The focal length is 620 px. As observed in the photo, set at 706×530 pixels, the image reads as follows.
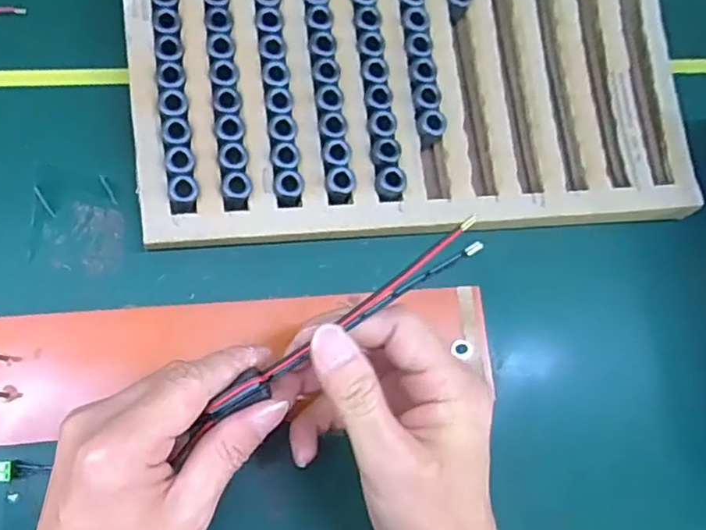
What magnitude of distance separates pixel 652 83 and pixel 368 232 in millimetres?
232

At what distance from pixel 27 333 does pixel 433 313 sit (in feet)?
0.81

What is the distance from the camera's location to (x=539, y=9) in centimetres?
45.9

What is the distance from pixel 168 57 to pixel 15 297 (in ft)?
0.56

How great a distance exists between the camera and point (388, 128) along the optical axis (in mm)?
398

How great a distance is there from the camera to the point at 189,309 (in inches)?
13.97

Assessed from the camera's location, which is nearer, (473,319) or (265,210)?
(265,210)

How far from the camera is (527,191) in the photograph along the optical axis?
42.8cm

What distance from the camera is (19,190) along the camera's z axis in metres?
0.35

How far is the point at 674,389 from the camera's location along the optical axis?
468mm

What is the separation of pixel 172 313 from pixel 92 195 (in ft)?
0.30

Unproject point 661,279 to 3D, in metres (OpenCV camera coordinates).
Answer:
(0.206, 0.012, 0.471)

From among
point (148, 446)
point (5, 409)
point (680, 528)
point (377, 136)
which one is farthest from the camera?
point (680, 528)

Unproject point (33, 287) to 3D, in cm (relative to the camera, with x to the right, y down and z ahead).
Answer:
(-18.9, 1.3, 34.2)

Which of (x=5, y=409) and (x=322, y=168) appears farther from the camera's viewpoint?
(x=322, y=168)

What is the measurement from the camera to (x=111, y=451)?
0.760ft

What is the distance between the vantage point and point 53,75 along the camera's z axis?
0.37 metres

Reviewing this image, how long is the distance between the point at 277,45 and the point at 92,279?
0.18 metres

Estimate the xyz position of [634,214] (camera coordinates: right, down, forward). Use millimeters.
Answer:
(182, -32, 455)

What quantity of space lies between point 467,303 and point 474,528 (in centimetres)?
15.8

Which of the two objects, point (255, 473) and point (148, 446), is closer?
point (148, 446)

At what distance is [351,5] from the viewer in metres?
0.41

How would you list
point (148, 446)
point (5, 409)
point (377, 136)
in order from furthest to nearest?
point (377, 136), point (5, 409), point (148, 446)
